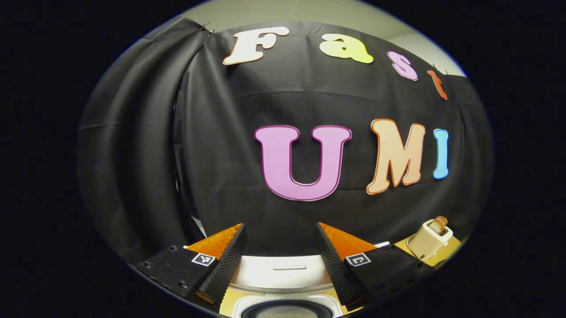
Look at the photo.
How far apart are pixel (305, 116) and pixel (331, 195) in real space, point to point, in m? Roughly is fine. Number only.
0.34
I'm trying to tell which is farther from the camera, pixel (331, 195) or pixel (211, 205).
pixel (331, 195)
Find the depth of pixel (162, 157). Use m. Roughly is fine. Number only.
0.33
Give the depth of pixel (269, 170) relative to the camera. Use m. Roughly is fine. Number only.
0.51
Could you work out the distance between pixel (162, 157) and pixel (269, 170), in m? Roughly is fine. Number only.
0.38
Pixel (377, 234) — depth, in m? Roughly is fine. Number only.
0.52
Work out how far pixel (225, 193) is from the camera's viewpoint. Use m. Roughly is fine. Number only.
0.46
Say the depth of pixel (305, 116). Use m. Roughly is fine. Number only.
0.45
